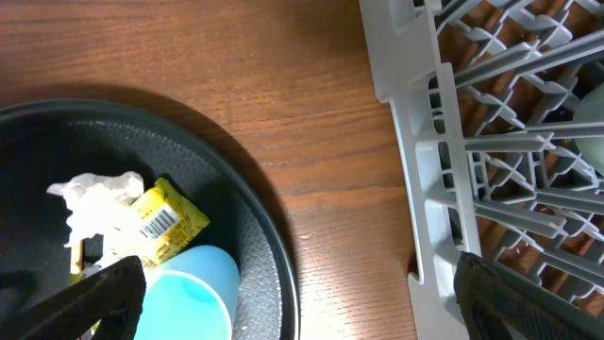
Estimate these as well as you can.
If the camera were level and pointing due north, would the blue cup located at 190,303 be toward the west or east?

west

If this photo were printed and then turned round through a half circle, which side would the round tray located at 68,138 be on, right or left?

right

